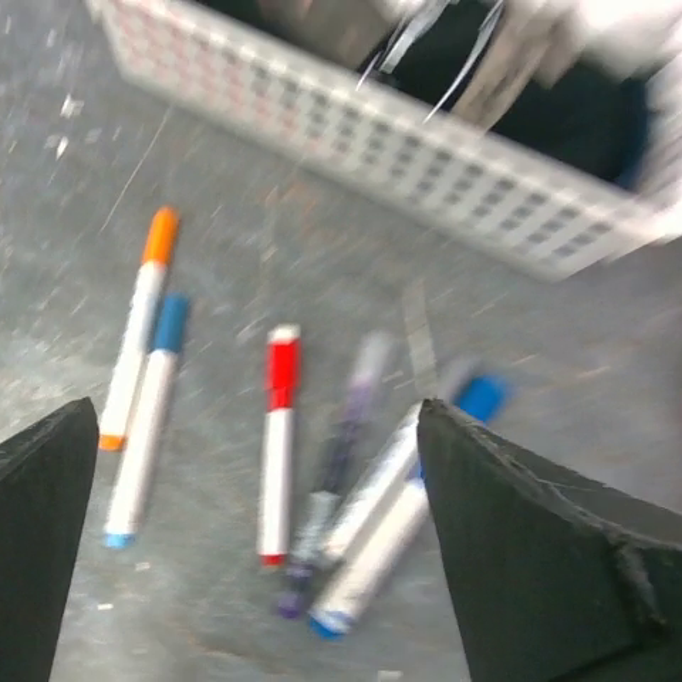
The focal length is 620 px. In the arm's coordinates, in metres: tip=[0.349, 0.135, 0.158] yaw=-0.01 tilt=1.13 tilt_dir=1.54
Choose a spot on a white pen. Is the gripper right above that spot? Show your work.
White pen: at (286, 334)
Where the gripper would land: (248, 451)
Error right in the image ≈ 0.018 m
Error up in the image ≈ 0.055 m
Image right, in the arm's axes = (cos(yaw), sin(yaw)) = (cos(-0.01), sin(-0.01)) = (1.000, -0.010)
Image up, in the arm's axes = (-sin(yaw), cos(yaw)) = (0.010, 1.000)
Move = error right × image right + error up × image up = 0.018 × (1.000, -0.010) + 0.055 × (0.010, 1.000) = (0.019, 0.055) m
New position = tip + move = (0.349, 0.135) + (0.019, 0.055) = (0.368, 0.190) m
Length of the move = √(0.019² + 0.055²) = 0.058 m
Lined up (within 0.02 m)? 0.058 ≥ 0.02, so no
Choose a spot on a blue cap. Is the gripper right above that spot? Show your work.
Blue cap: at (172, 316)
Where the gripper would land: (248, 451)
Error right in the image ≈ -0.038 m
Error up in the image ≈ 0.066 m
Image right, in the arm's axes = (cos(yaw), sin(yaw)) = (cos(-0.01), sin(-0.01)) = (1.000, -0.010)
Image up, in the arm's axes = (-sin(yaw), cos(yaw)) = (0.010, 1.000)
Move = error right × image right + error up × image up = -0.038 × (1.000, -0.010) + 0.066 × (0.010, 1.000) = (-0.037, 0.066) m
New position = tip + move = (0.349, 0.135) + (-0.037, 0.066) = (0.312, 0.201) m
Length of the move = √((-0.037)² + 0.066²) = 0.076 m
Lined up (within 0.02 m)? 0.076 ≥ 0.02, so no
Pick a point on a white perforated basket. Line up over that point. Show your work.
White perforated basket: at (507, 199)
Where the gripper would land: (248, 451)
Error right in the image ≈ 0.113 m
Error up in the image ≈ 0.105 m
Image right, in the arm's axes = (cos(yaw), sin(yaw)) = (cos(-0.01), sin(-0.01)) = (1.000, -0.010)
Image up, in the arm's axes = (-sin(yaw), cos(yaw)) = (0.010, 1.000)
Move = error right × image right + error up × image up = 0.113 × (1.000, -0.010) + 0.105 × (0.010, 1.000) = (0.114, 0.104) m
New position = tip + move = (0.349, 0.135) + (0.114, 0.104) = (0.463, 0.239) m
Length of the move = √(0.114² + 0.104²) = 0.154 m
Lined up before moving (within 0.02 m)? 0.154 ≥ 0.02, so no
